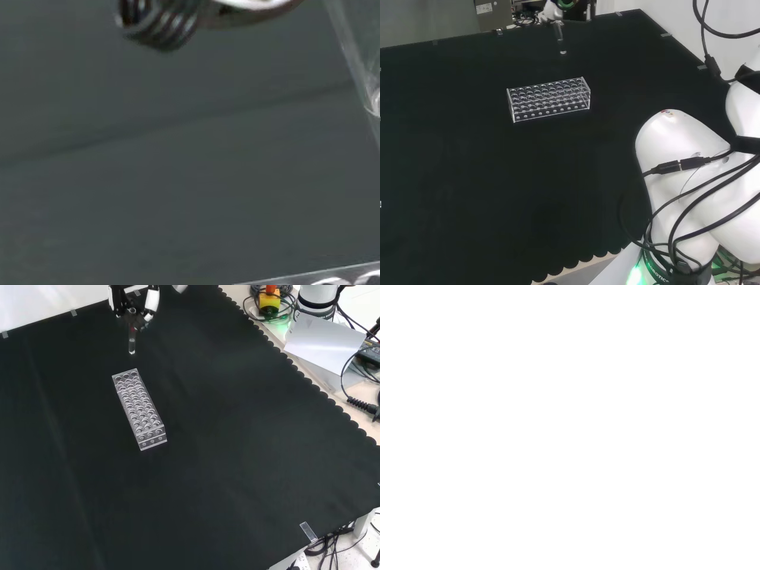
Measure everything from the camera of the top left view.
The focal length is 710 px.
Is the spot at (71, 205) nearer than 30 cm to the camera or not? Reply YES or NO.
Answer: NO
In the actual world, the spot at (214, 49) is how far from the spot at (103, 103)? I need it in centimeters. Use a full sentence.
Answer: The distance separating the spot at (214, 49) and the spot at (103, 103) is roughly 10.4 cm.
Taking depth into account, what's the distance between the spot at (71, 205) and the spot at (229, 165)? I need it in centimeters. Use a full sentence.
Answer: In the real scene, the spot at (71, 205) and the spot at (229, 165) are separated by 11.6 cm, point to point.
